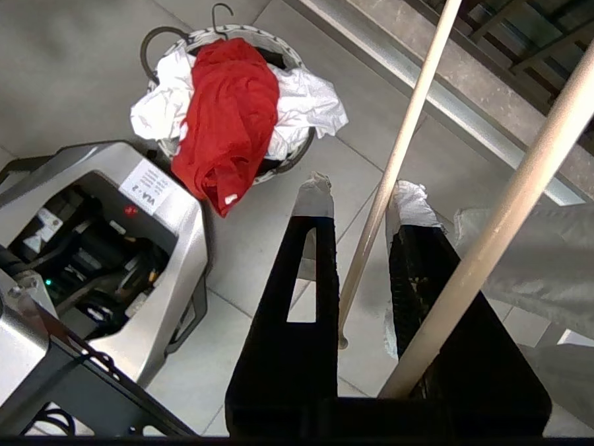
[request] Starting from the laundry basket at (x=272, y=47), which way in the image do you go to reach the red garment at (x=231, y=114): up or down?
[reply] down
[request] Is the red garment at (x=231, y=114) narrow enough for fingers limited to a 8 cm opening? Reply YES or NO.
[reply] NO
